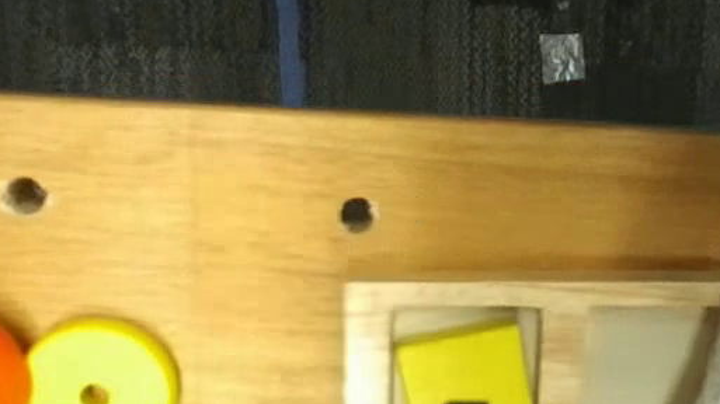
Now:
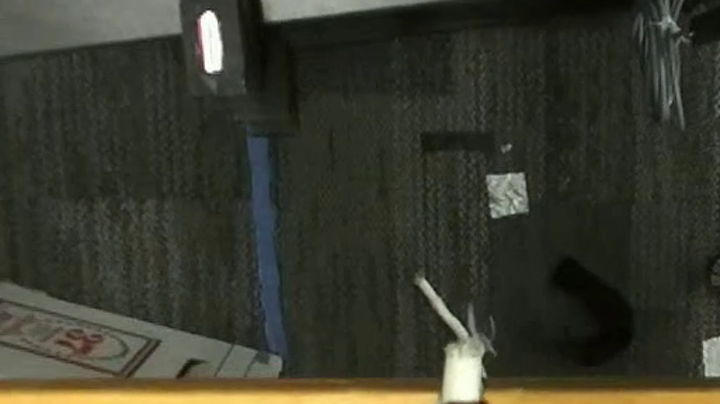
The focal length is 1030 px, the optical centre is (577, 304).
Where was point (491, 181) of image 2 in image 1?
[545, 42]
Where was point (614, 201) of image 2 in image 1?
[677, 70]
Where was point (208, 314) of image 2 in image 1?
hidden
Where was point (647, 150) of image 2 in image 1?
[717, 14]
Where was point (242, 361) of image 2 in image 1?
hidden
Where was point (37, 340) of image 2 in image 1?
hidden
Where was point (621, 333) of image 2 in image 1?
hidden
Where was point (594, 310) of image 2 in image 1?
hidden
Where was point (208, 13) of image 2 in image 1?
out of view
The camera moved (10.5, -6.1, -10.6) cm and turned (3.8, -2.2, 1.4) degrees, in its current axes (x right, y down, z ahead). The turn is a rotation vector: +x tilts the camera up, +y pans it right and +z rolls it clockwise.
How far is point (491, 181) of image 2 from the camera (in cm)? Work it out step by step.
In image 1: (545, 42)
Lens distortion: small
With the camera's turn undone = (545, 42) rotated by (-3.8, 2.2, -1.4) degrees = (579, 114)
Disparity in x = 579 - 491 = 88 px
Pixels from centre = 579 - 577 = 2 px
Depth = (focal length * move right - pixels from centre * move ahead) / disparity = (1030 * 10.5 - 2 * (-10.6)) / 88 = (10815 - (-21.2)) / 88 = 10836.2 / 88 = 123.1 cm
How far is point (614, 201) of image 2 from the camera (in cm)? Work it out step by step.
In image 1: (677, 70)
Lens distortion: small
With the camera's turn undone = (677, 70) rotated by (-3.8, 2.2, -1.4) degrees = (711, 137)
Disparity in x = 711 - 614 = 97 px
Pixels from centre = 711 - 577 = 134 px
Depth = (focal length * move right - pixels from centre * move ahead) / disparity = (1030 * 10.5 - 134 * (-10.6)) / 97 = (10815 - (-1420.4)) / 97 = 12235.4 / 97 = 126.1 cm
